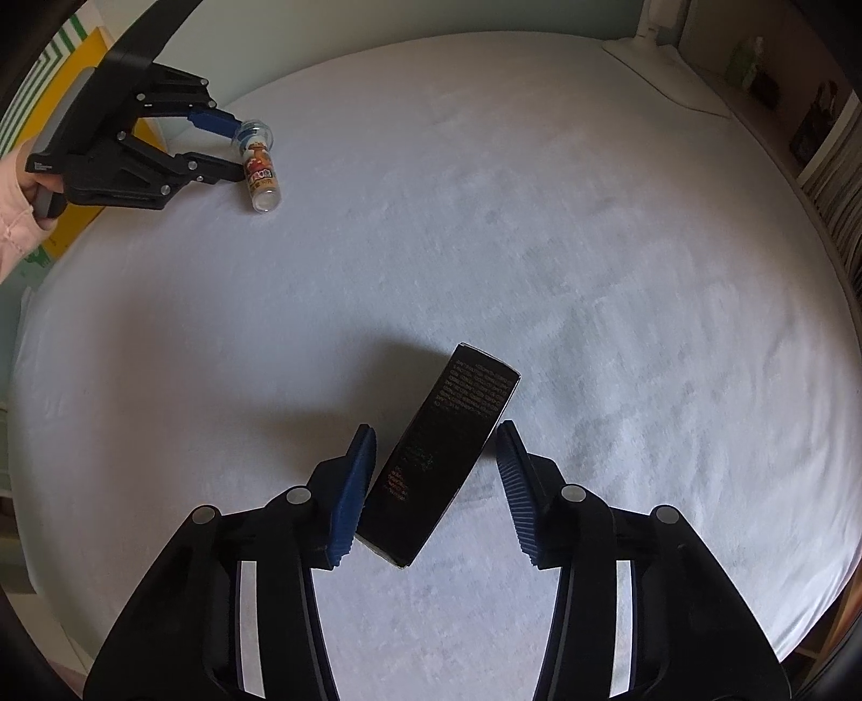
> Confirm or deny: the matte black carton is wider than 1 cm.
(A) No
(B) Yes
B
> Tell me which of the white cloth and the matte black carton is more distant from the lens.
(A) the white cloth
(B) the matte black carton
A
